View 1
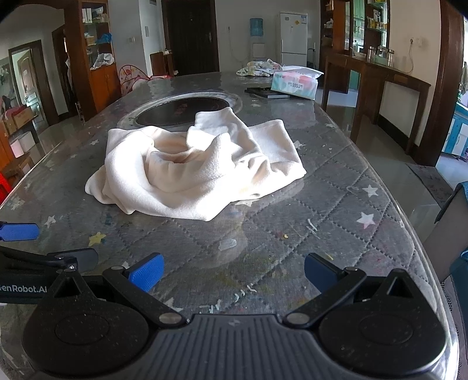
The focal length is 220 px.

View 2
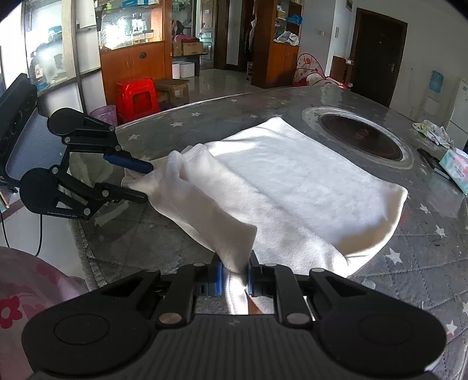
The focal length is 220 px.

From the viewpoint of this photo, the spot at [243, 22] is 3226 millimeters away.
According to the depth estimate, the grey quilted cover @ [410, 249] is 202 millimeters from the camera.
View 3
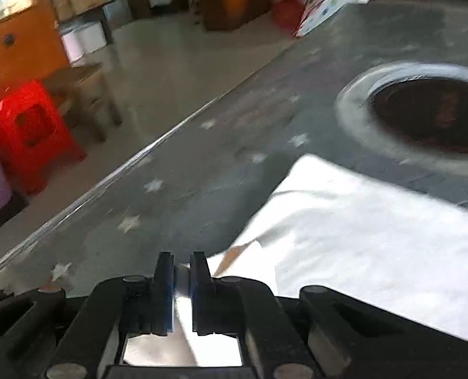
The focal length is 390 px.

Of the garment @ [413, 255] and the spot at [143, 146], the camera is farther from the spot at [143, 146].
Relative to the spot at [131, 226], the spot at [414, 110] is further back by 89 millimeters.
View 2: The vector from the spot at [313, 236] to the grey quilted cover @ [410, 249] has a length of 156 millimeters.
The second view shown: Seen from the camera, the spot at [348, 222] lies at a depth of 226 millimeters.
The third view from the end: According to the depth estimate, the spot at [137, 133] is 221 millimeters from the camera.
